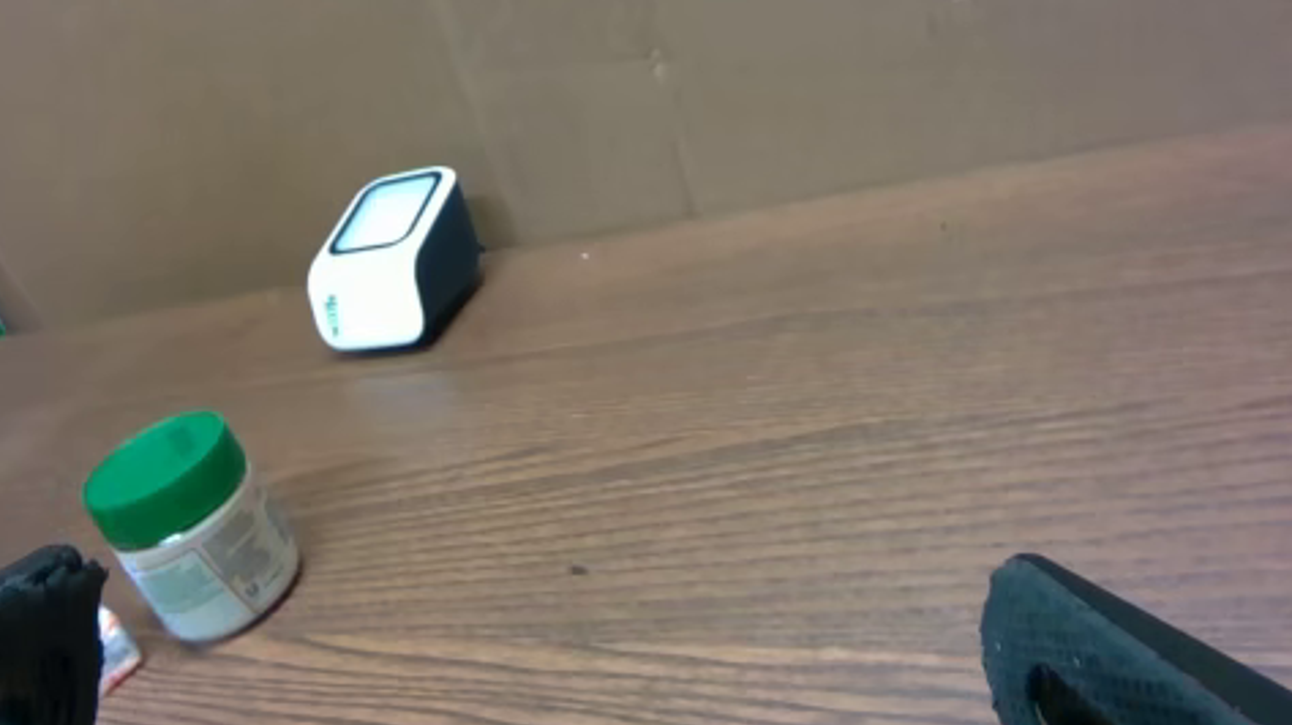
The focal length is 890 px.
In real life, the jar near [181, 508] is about 4 inches long.
